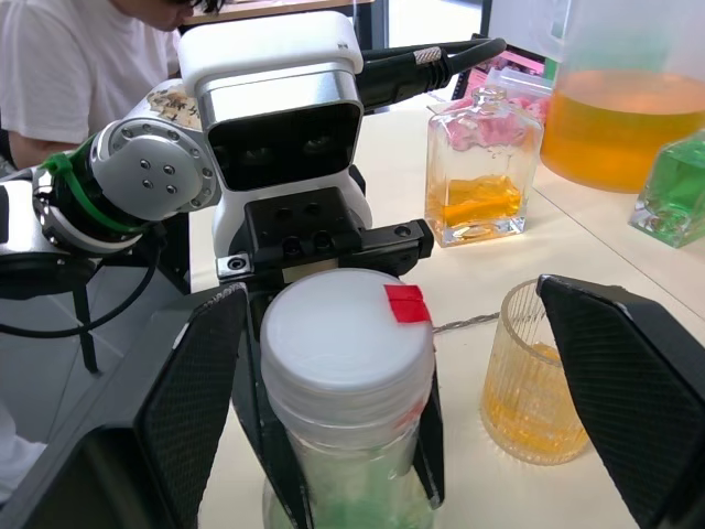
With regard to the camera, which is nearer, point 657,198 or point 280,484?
point 280,484

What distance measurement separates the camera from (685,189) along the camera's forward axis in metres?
0.395

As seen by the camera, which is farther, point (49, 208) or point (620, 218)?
point (620, 218)

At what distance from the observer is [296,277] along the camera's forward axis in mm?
138

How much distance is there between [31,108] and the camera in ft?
2.514

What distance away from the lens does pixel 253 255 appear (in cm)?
13.3

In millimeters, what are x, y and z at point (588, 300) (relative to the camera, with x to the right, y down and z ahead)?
(46, 7, 83)

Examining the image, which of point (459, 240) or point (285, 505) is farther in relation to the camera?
point (459, 240)

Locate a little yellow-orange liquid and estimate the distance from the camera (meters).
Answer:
(527,419), 0.254 meters

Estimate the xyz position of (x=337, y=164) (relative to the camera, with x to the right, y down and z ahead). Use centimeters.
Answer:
(-0.4, -3.1, 13.9)

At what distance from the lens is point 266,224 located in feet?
0.457

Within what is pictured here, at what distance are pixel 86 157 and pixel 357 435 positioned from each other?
8.55 inches

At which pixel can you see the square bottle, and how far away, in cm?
(483, 182), 41.3 cm

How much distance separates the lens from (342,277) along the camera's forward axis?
11.0 centimetres

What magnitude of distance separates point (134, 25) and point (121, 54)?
68 mm

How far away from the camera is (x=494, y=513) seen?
240 mm

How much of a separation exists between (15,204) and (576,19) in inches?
21.11

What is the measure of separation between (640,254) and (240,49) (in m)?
0.433

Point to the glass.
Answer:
[533, 375]

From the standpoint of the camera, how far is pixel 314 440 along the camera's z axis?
95 mm
